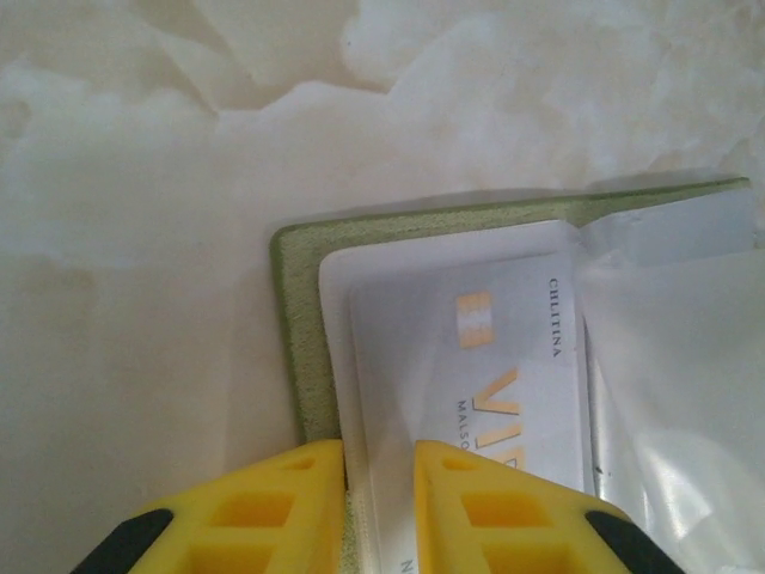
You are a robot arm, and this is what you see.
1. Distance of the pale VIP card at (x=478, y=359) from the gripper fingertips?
30 millimeters.
